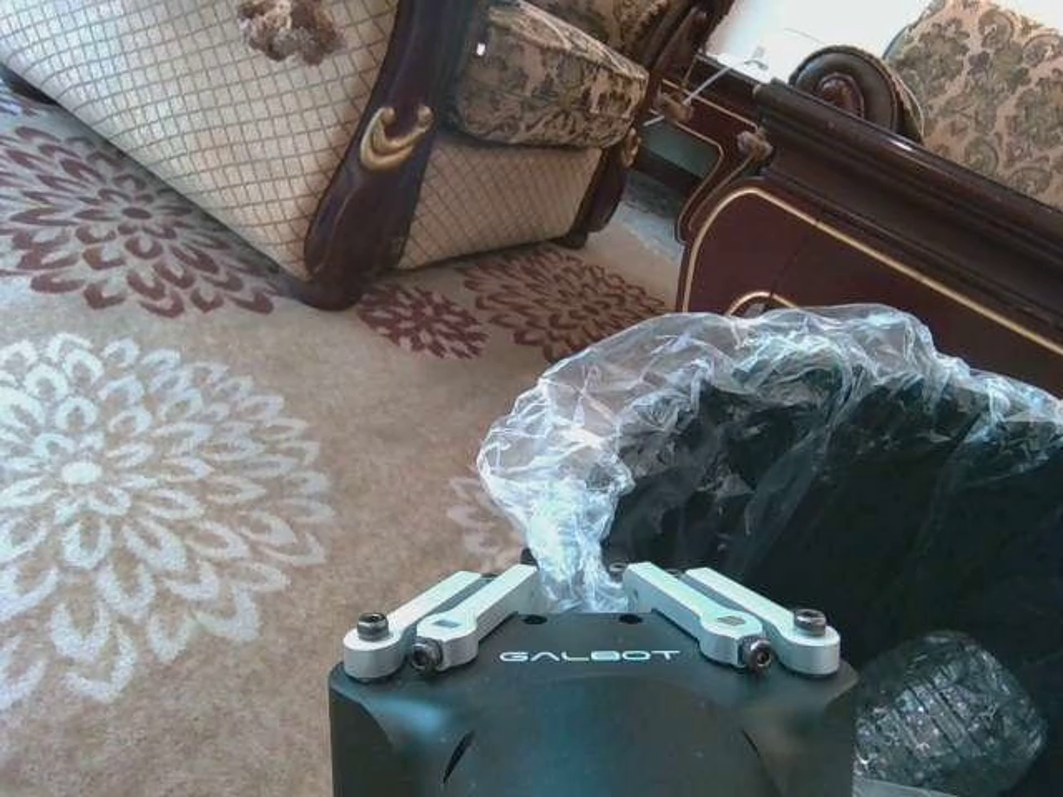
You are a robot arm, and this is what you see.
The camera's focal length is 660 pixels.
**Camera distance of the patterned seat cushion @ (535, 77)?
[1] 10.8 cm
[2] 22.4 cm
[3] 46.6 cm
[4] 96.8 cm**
4

